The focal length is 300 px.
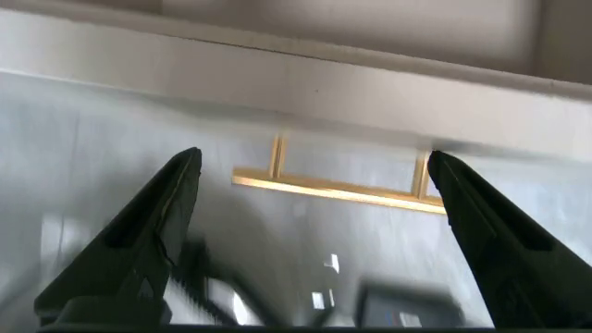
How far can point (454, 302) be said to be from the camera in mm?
656

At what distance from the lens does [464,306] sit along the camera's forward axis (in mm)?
652

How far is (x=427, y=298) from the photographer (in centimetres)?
65.6

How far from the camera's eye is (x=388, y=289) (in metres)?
0.647

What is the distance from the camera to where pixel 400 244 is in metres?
0.693

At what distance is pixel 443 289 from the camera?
0.657 metres

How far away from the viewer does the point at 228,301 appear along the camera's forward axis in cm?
41.5

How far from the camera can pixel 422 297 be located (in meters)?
0.656

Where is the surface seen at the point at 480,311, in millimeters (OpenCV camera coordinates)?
(408, 320, 662)

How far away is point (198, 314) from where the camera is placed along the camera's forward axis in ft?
1.303
